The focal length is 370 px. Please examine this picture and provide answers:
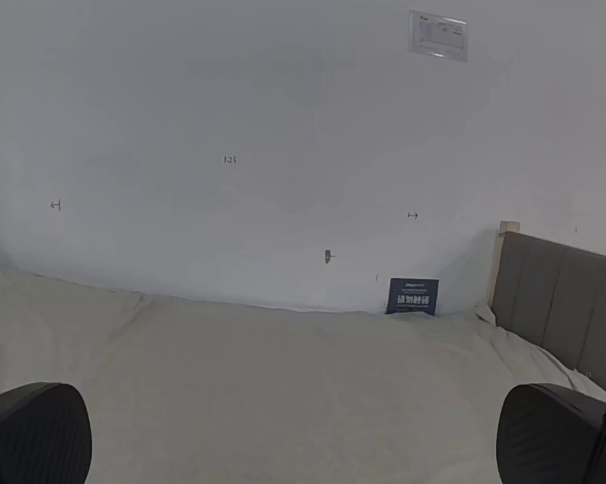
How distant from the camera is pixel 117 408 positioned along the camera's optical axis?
53.0 cm

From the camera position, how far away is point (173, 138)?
1109 millimetres

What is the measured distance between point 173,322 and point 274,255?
39.6cm

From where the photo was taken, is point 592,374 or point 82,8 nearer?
point 592,374

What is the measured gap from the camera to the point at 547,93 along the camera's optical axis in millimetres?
1137

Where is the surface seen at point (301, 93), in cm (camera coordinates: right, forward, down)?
(-0.3, 110.7, -47.3)

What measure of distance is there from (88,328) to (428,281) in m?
1.055

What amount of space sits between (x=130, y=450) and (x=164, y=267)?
0.786 metres

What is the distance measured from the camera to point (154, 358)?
2.384 ft

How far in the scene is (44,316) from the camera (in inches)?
31.34

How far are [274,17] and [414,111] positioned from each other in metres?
0.563

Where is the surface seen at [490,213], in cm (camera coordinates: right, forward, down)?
(66.9, 119.7, -9.2)

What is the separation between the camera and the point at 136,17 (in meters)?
1.031

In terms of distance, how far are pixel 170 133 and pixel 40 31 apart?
74.0cm

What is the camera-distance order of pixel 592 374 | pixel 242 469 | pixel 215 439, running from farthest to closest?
pixel 592 374, pixel 215 439, pixel 242 469

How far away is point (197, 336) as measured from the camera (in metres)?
0.866

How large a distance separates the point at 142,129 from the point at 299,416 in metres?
0.990

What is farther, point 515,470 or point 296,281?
point 296,281

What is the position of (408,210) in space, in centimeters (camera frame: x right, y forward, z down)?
(35.1, 118.1, -10.2)

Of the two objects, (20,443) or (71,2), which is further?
(71,2)

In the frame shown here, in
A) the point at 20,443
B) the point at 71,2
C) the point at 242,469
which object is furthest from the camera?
the point at 71,2

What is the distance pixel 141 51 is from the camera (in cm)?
105.4

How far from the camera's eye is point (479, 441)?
0.515 meters
